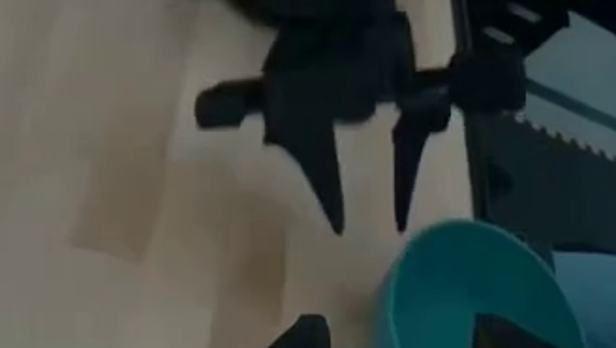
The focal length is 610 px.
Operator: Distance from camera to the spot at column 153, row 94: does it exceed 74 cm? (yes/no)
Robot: No
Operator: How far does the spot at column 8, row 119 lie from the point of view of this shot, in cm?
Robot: 37.2 cm
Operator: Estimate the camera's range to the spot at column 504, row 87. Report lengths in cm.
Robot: 31.2 cm
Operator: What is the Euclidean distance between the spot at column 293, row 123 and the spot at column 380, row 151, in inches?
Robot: 6.7 in
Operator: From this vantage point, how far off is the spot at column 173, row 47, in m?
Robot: 0.455 m
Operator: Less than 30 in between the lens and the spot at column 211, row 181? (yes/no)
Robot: Yes
